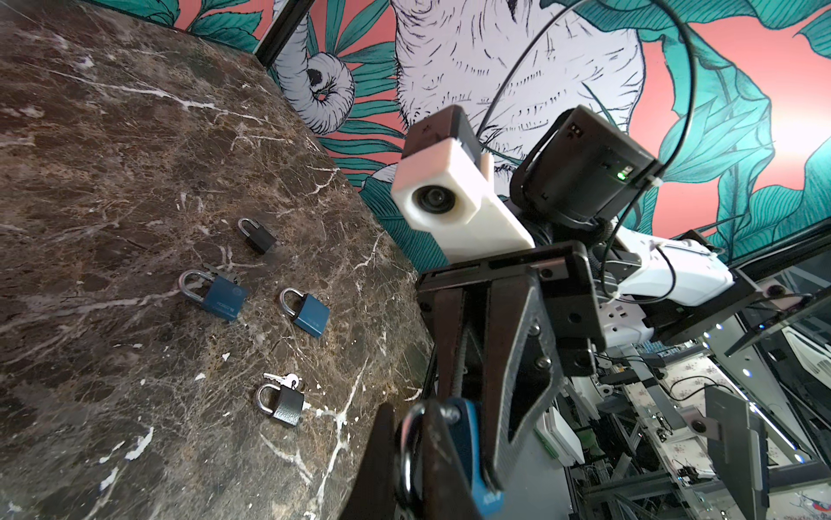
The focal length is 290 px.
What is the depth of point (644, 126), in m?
0.574
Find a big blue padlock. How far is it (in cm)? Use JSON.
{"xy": [223, 300], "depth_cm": 30.7}
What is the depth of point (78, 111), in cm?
30.3
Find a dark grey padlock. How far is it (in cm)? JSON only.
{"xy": [287, 410], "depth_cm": 30.1}
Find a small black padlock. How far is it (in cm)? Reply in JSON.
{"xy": [261, 241], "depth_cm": 38.9}
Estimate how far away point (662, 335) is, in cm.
38.4
